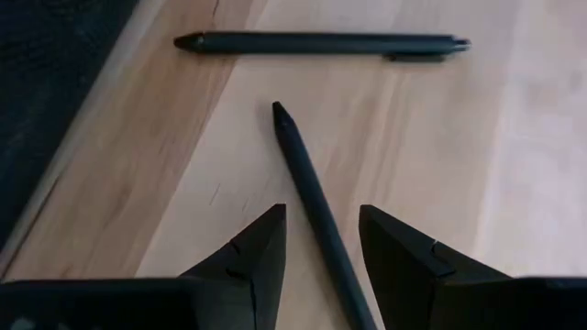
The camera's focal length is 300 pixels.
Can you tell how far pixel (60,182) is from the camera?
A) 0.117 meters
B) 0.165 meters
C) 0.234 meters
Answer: A
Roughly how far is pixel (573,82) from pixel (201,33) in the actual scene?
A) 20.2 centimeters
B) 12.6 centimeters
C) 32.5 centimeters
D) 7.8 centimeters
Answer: A
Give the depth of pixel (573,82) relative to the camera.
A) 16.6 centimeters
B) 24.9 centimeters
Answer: A
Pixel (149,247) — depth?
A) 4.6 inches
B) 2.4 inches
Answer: A
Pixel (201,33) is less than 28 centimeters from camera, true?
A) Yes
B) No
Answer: A
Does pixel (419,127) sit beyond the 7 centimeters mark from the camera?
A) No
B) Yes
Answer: B
